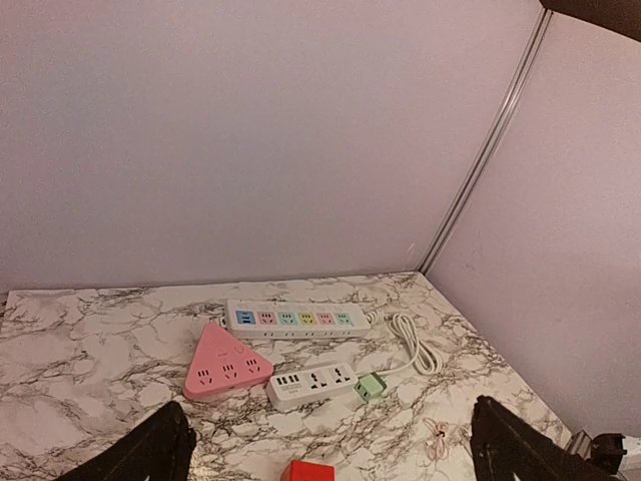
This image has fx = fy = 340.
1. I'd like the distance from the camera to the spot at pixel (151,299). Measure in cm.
58.6cm
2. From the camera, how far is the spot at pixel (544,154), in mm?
772mm
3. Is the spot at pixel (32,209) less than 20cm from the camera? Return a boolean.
false
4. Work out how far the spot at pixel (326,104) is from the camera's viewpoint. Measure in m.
0.597m
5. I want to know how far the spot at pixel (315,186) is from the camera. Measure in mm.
700mm
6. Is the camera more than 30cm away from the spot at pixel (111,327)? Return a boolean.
true
